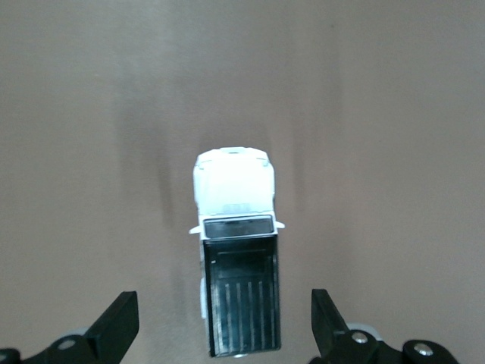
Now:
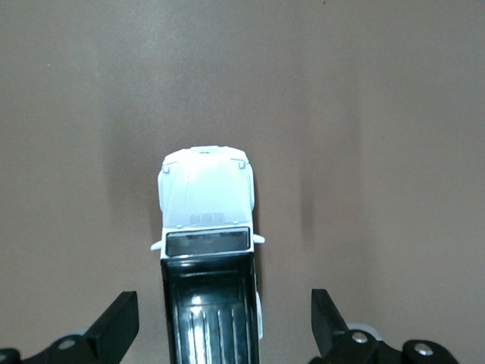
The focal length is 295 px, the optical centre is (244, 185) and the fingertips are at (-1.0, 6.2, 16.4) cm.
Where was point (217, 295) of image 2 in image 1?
[247, 269]
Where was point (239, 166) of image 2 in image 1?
[262, 164]
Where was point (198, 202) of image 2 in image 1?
[229, 194]
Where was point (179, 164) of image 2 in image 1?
[213, 162]
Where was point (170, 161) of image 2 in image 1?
[205, 160]
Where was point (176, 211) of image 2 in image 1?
[211, 202]
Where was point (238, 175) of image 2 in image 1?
[262, 172]
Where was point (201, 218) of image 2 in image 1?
[232, 207]
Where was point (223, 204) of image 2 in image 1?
[249, 196]
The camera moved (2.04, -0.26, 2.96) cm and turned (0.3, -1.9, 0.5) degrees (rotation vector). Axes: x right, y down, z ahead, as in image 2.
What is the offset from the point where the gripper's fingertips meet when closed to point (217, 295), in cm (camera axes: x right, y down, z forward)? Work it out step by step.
Same point in image 1: (247, 269)
Lens distortion: small
Corrected for the turn = (247, 269) rotated by (-0.3, 1.9, -0.5) degrees = (258, 271)
Parallax in x = 258 - 217 = 41 px
Pixels from centre = 258 - 244 = 14 px
Depth = (focal length * move right - pixels from centre * move ahead) / parallax = (295 * 2.04 - 14 * 2.96) / 41 = (601.8 - 41.44) / 41 = 560.36 / 41 = 13.7 cm
Right of the camera = (x - centre x) * depth / focal length = (217 - 244) * 13.7 / 295 = -1.3 cm
Down from the camera = (y - centre y) * depth / focal length = (295 - 185) * 13.7 / 295 = 5.1 cm
Offset = (right, down, depth) - fingertips = (-1.3, 5.1, 13.7) - (-1.0, 6.2, 16.4) = (-0.3, -1.1, -2.7) cm
If I closed now, would that point be between the fingertips? maybe
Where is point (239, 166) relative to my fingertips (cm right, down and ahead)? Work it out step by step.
Same point in image 1: (262, 164)
Lens distortion: small
Corrected for the turn = (262, 164) rotated by (-0.3, 1.9, -0.5) degrees = (272, 165)
Parallax in x = 272 - 239 = 33 px
Pixels from centre = 272 - 244 = 28 px
Depth = (focal length * move right - pixels from centre * move ahead) / parallax = (295 * 2.04 - 28 * 2.96) / 33 = (601.8 - 82.88) / 33 = 518.92 / 33 = 15.7 cm
Right of the camera = (x - centre x) * depth / focal length = (239 - 244) * 15.7 / 295 = -0.3 cm
Down from the camera = (y - centre y) * depth / focal length = (166 - 185) * 15.7 / 295 = -1.0 cm
Offset = (right, down, depth) - fingertips = (-0.3, -1.0, 15.7) - (-1.0, 6.2, 16.4) = (0.7, -7.2, -0.7) cm
If I closed now, would that point be between the fingertips? no
